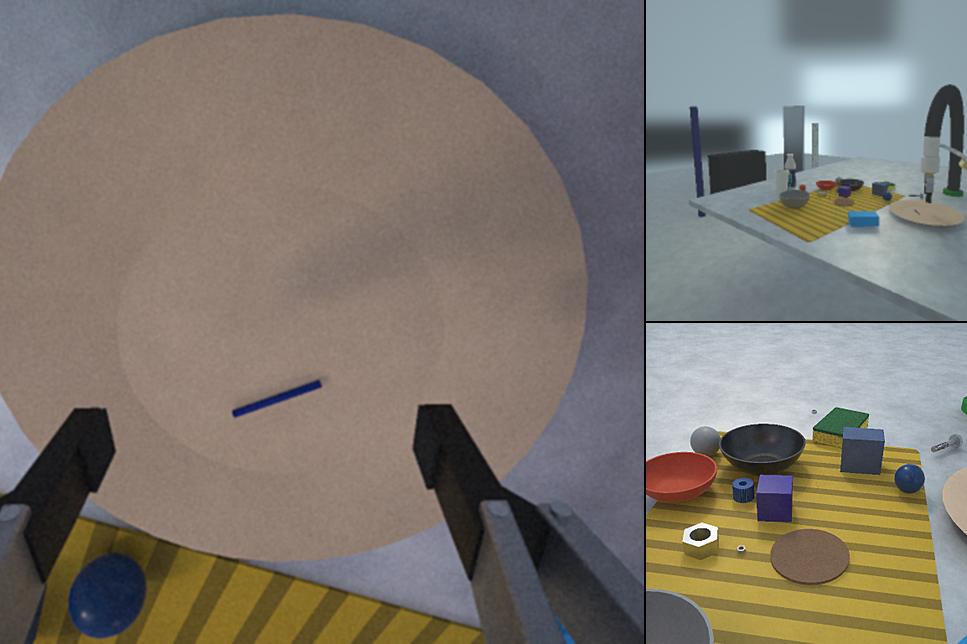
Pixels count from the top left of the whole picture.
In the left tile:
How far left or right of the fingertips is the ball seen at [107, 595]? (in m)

It comes to 0.088 m left.

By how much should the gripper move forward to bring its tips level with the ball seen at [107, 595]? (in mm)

Approximately 33 mm.

